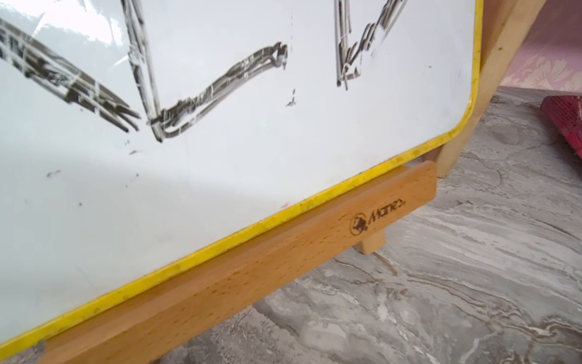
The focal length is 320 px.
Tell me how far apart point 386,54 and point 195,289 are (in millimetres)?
141

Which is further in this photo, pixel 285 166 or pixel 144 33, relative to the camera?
pixel 285 166

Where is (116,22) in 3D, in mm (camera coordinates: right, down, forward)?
(-57, -48, 104)

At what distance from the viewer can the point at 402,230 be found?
22.9 centimetres

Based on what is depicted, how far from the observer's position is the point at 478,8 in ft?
0.690

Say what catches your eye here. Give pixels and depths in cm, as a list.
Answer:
- wooden stand (239, 275): 12.1 cm

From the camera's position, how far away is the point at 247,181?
5.52 inches

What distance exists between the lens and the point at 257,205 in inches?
5.70

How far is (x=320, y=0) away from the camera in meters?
0.148

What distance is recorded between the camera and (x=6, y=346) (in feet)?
0.309

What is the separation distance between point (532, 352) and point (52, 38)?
0.246 metres

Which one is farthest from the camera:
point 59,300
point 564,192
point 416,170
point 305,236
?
point 564,192

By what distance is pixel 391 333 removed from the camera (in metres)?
0.174

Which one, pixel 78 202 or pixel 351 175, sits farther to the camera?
pixel 351 175

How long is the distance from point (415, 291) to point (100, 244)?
0.558ft

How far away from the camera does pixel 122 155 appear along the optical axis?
109 millimetres

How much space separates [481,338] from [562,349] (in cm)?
3.9

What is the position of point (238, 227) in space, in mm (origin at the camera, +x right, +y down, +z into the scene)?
(-24, 19, 141)
